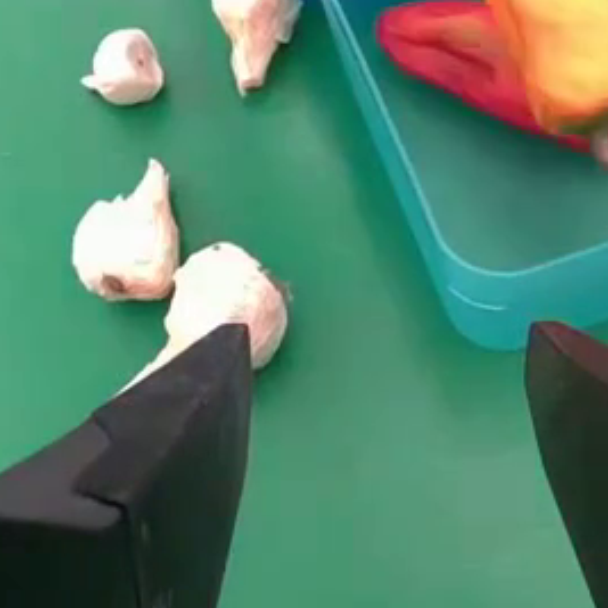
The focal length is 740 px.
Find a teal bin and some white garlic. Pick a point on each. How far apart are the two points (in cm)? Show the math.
Teal bin: at (577, 265), depth ≈ 20.0 cm
White garlic: at (126, 233), depth ≈ 27.2 cm
Gap in the image plane ≈ 14.0 cm
Depth gap = 27.2 - 20.0 = 7.2 cm
Total distance = sqrt(gap in the image plane^2 + depth gap^2) = sqrt(14.0^2 + 7.2^2) = 15.7 cm
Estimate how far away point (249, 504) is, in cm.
23.7
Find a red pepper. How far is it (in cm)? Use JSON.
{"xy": [440, 39], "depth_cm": 30.3}
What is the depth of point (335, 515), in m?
0.231
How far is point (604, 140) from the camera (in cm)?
27.2
